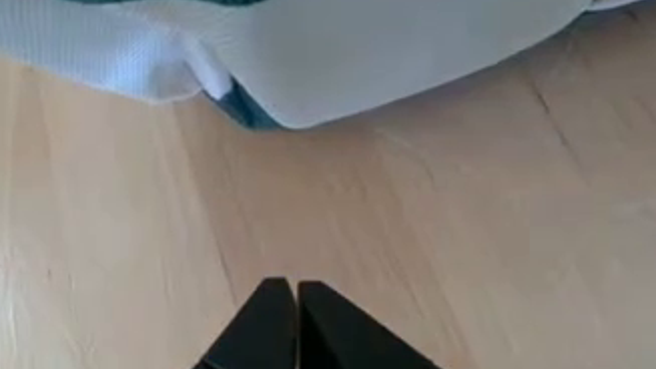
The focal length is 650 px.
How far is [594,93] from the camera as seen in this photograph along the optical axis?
0.143 meters

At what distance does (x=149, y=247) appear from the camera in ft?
0.560

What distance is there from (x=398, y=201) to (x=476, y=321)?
0.103ft

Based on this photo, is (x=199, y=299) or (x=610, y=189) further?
(x=199, y=299)

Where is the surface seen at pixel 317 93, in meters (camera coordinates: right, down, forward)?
(-0.002, -0.017, 0.125)

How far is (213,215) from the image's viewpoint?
167mm

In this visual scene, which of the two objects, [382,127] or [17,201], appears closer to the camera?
[382,127]

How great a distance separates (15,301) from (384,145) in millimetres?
117

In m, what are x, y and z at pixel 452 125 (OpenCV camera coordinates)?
(0.027, -0.013, 0.152)

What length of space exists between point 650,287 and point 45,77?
0.184 metres

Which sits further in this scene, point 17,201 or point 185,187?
point 17,201

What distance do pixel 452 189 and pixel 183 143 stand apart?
0.075m

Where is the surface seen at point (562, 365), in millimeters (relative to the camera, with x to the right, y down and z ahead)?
(43, 34, 127)

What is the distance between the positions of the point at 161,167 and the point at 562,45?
0.104 m

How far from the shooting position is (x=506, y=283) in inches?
5.36

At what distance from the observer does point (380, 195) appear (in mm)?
152

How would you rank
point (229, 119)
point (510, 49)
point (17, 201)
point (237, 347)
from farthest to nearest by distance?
1. point (17, 201)
2. point (229, 119)
3. point (510, 49)
4. point (237, 347)

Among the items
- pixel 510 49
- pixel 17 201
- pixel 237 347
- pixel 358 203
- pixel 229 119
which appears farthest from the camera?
pixel 17 201

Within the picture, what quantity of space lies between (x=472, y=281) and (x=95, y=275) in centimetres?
10.1

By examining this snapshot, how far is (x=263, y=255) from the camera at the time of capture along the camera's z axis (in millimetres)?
158

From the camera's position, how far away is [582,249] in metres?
0.134

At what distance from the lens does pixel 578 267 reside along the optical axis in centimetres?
13.3

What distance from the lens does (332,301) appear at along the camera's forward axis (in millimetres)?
96
